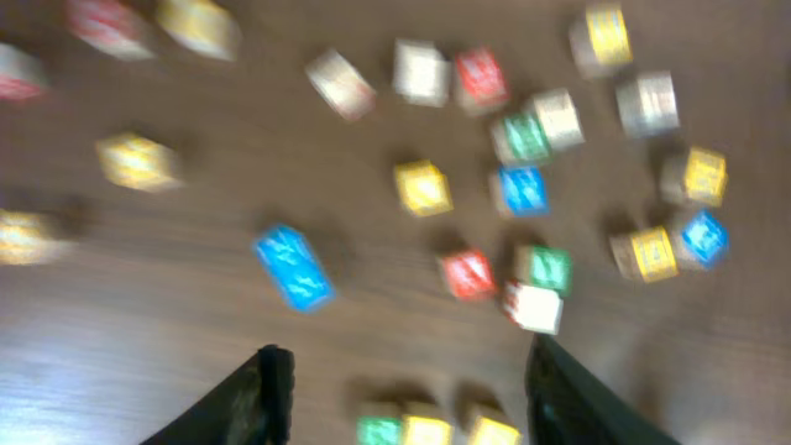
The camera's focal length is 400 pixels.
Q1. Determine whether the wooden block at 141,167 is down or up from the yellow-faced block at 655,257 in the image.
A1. up

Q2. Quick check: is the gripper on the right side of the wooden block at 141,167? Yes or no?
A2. yes

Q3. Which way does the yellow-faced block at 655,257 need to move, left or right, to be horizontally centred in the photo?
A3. left

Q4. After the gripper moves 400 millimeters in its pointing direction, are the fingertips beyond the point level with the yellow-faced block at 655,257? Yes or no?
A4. yes

